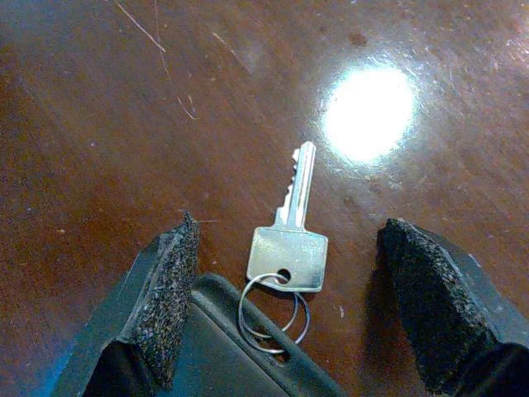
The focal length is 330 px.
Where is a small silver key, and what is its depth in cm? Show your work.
Position in the image: (291, 251)
Edges: (283, 290), (304, 144)
Span in pixels = sqrt((304 - 283)**2 + (290 - 144)**2) = 148 px
Physical span ~ 5.1 cm
Depth = focal length * physical span / span in pixels = 330 * 5.1 / 148 = 11.4 cm
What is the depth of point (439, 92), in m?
0.121
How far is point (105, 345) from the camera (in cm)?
6.3
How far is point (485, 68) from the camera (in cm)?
12.2
